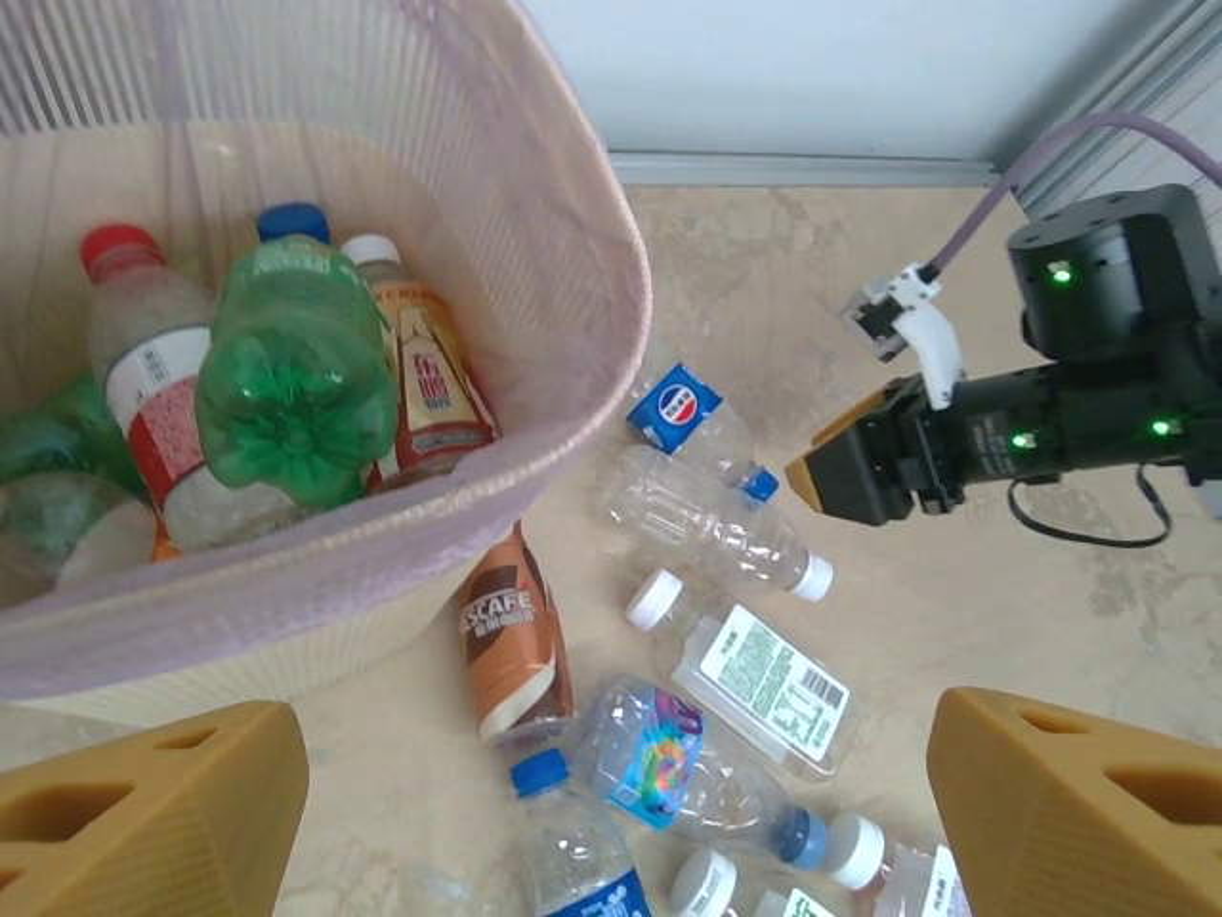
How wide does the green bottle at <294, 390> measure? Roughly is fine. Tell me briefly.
Around 6 centimeters across.
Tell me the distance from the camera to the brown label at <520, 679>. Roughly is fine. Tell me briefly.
Somewhere near 39 centimeters.
